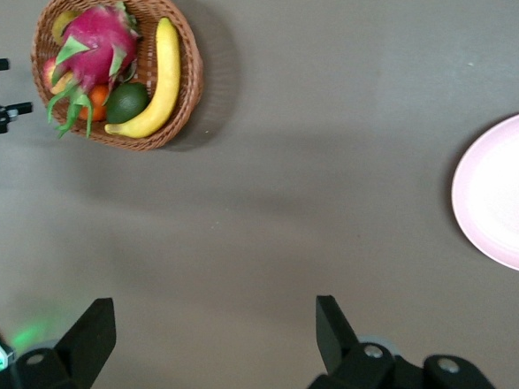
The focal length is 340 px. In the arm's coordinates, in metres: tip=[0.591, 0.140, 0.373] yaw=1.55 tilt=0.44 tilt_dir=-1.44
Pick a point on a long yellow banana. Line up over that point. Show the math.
Long yellow banana: pixel (162, 80)
Where the gripper would land: (336, 175)
Offset right in the image ≈ -0.252 m
Offset up in the image ≈ 0.142 m
Image right, in the arm's axes = (cos(yaw), sin(yaw)) = (cos(1.55), sin(1.55)) = (0.021, 1.000)
Image up, in the arm's axes = (-sin(yaw), cos(yaw)) = (-1.000, 0.021)
Move = offset right · image right + offset up · image up = -0.252 · (0.021, 1.000) + 0.142 · (-1.000, 0.021) = (-0.147, -0.249) m
Goal = tip + move = (0.591, 0.140) + (-0.147, -0.249) = (0.444, -0.109) m
Length of the move = √((-0.147)² + (-0.249)²) = 0.289 m
Lined up before the move (within 0.02 m)? 0.289 ≥ 0.02, so no
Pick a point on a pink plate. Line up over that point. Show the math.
Pink plate: pixel (492, 195)
Where the gripper would land: (336, 175)
Offset right in the image ≈ 0.190 m
Offset up in the image ≈ -0.011 m
Image right, in the arm's axes = (cos(yaw), sin(yaw)) = (cos(1.55), sin(1.55)) = (0.021, 1.000)
Image up, in the arm's axes = (-sin(yaw), cos(yaw)) = (-1.000, 0.021)
Move = offset right · image right + offset up · image up = 0.190 · (0.021, 1.000) + (-0.011) · (-1.000, 0.021) = (0.015, 0.190) m
Goal = tip + move = (0.591, 0.140) + (0.015, 0.190) = (0.606, 0.330) m
Length of the move = √(0.015² + 0.190²) = 0.191 m
Lined up before the move (within 0.02 m)? 0.191 ≥ 0.02, so no
